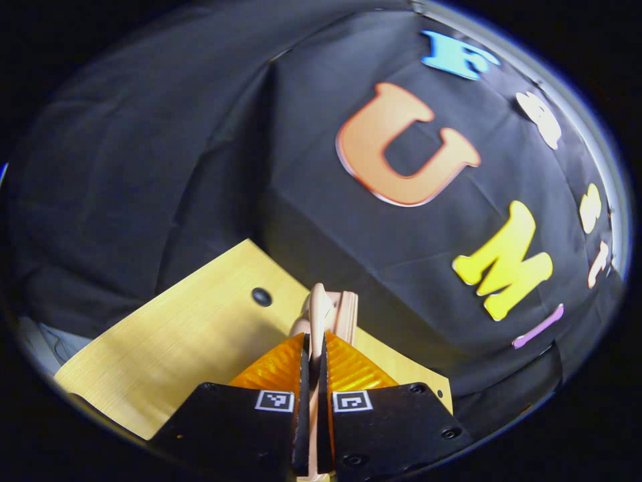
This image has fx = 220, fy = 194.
> Please tell me the depth of the point at (485, 298) as seen from the camera.
[A] 0.709 m [B] 0.439 m
B
> How far is the point at (284, 374) away from the point at (263, 305)?
[A] 0.224 m [B] 0.348 m
B
> distance from camera to the point at (321, 354)?
[A] 0.213 m [B] 0.102 m [C] 0.920 m [D] 0.442 m
B
> the depth at the point at (284, 374)?
[A] 0.049 m [B] 0.079 m
B
